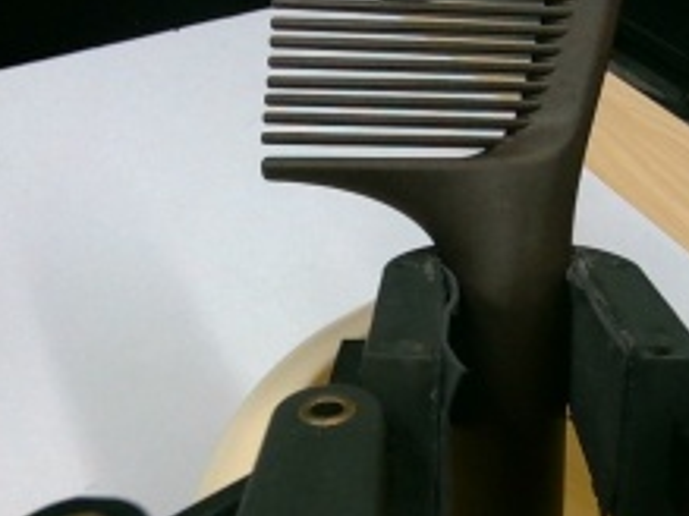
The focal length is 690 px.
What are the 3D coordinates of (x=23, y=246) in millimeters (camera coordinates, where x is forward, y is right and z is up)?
(286, -122, 4)

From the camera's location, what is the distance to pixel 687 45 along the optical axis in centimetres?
141.0

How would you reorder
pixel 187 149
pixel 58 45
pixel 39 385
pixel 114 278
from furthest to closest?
pixel 58 45 > pixel 187 149 > pixel 114 278 > pixel 39 385

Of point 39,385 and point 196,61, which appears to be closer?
point 39,385

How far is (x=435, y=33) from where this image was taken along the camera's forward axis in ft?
0.320

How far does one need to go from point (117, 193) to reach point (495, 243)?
24.4 cm

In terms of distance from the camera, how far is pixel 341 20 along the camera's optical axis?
0.101 metres

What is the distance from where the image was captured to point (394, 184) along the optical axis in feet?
0.317

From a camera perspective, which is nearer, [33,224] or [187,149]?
[33,224]

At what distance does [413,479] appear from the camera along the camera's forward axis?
0.077 metres

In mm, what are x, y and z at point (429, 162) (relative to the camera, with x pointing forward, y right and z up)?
(95, 12, 13)

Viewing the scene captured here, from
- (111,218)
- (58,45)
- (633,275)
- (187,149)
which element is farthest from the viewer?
(58,45)

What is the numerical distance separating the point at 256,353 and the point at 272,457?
17.9 cm

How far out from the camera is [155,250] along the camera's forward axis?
28.1cm

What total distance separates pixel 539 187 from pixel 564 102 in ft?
0.043

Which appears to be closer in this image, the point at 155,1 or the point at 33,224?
the point at 33,224

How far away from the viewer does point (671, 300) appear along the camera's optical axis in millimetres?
245

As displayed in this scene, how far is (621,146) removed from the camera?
34.0 cm

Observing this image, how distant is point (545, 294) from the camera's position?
93 mm

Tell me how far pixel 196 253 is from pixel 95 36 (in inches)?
10.21

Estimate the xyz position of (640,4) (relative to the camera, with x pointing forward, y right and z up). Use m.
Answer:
(1.475, 0.672, 0.579)

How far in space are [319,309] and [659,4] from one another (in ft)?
4.903

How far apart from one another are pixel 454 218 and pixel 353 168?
1.6 cm
